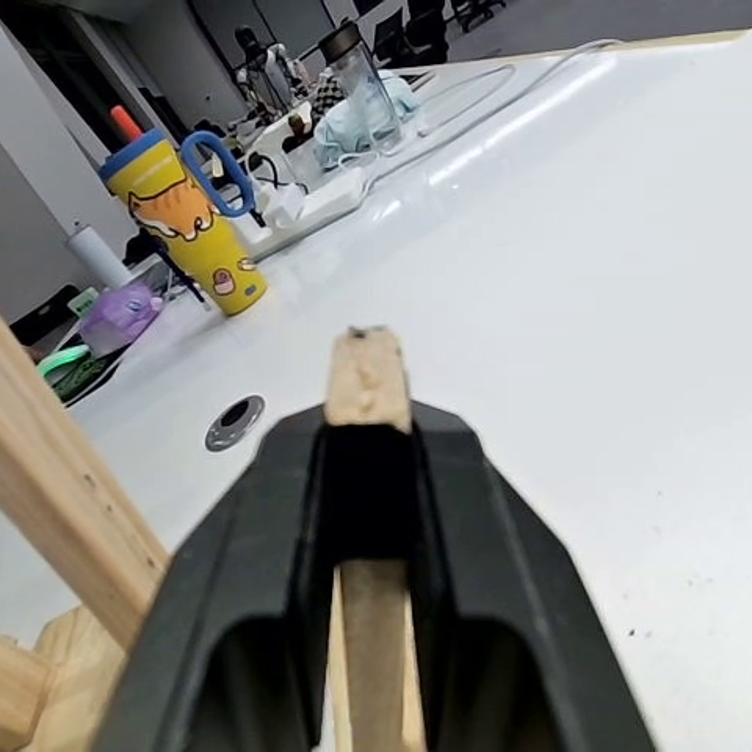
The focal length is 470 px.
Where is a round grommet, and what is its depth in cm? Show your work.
Pixel: (231, 426)
Edges: (208, 449), (261, 396)
Apparent size = sqrt((261 - 208)^2 + (449 - 396)^2) = 75 px
Actual size: about 5.9 cm
Distance = focal length * actual size / apparent size = 470 * 5.9 / 75 = 37.0 cm
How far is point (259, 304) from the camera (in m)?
0.572
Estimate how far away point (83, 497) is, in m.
0.171
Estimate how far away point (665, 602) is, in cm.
14.4
